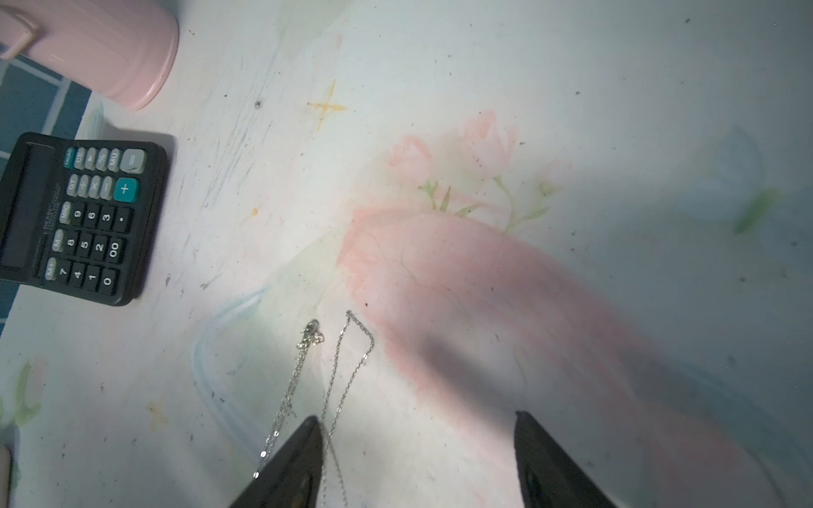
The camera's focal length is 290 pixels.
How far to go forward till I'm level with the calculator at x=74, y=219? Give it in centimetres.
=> 14.8
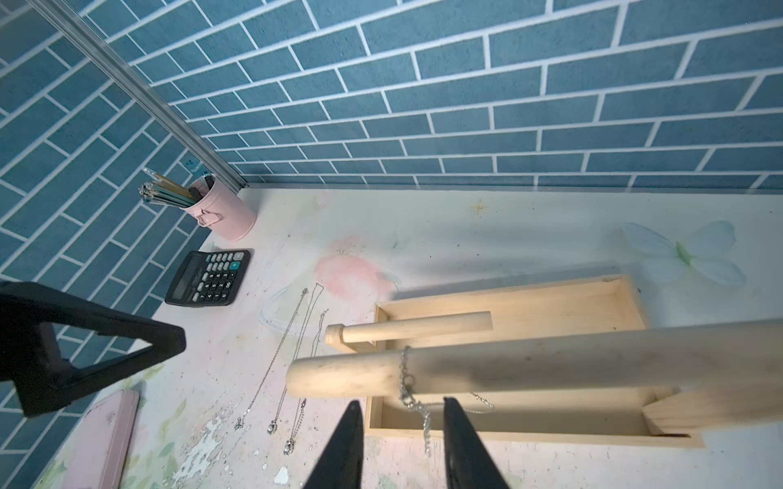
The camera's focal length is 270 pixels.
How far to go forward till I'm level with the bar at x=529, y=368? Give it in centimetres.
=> 1.5
